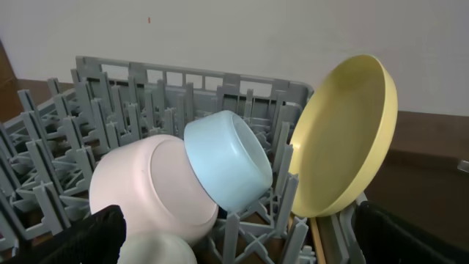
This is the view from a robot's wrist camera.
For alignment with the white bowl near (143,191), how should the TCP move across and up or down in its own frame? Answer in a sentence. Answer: The in-plane displacement from the gripper axis to the white bowl near (143,191) amounts to 6.8 centimeters left and 4.4 centimeters down.
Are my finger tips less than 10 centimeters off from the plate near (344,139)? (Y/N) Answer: N.
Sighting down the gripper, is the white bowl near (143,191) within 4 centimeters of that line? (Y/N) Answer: N.
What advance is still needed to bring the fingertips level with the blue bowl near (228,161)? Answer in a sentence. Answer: Projected onto the approach axis, the distance from the fingertips to the blue bowl near (228,161) comes to 11.2 centimeters.
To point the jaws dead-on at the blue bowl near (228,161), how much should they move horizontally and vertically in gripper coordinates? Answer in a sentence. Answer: The alignment correction needed for the blue bowl near (228,161) in gripper coordinates is 0.7 centimeters left and 4.7 centimeters down.
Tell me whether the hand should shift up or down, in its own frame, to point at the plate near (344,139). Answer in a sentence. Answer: In the gripper's frame, pointing straight at the plate near (344,139) requires the gripper to move down.
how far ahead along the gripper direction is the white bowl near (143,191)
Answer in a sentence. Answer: In the pointing direction, the distance still to close between the jaws and the white bowl near (143,191) is 6.6 centimeters.
